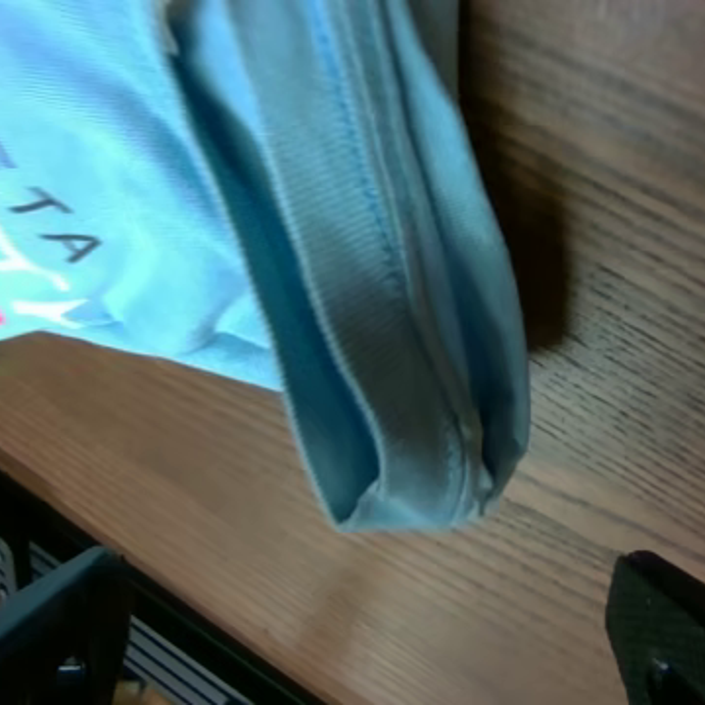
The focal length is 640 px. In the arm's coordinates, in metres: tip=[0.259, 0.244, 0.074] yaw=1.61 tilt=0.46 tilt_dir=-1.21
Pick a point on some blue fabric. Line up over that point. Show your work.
Blue fabric: at (145, 177)
Going straight down, the gripper lands at: (460, 418)
Error right in the picture ≈ -0.070 m
Error up in the picture ≈ 0.040 m
Picture right, in the arm's axes = (cos(yaw), sin(yaw)) = (cos(1.61), sin(1.61)) = (-0.039, 0.999)
Picture up, in the arm's axes = (-sin(yaw), cos(yaw)) = (-0.999, -0.039)
Move = error right · picture right + error up · picture up = -0.070 · (-0.039, 0.999) + 0.040 · (-0.999, -0.039) = (-0.037, -0.071) m
Target = tip + move = (0.259, 0.244) + (-0.037, -0.071) = (0.222, 0.173) m
Distance to move = √((-0.037)² + (-0.071)²) = 0.080 m
Already lined up (within 0.02 m)? 0.080 ≥ 0.02, so no
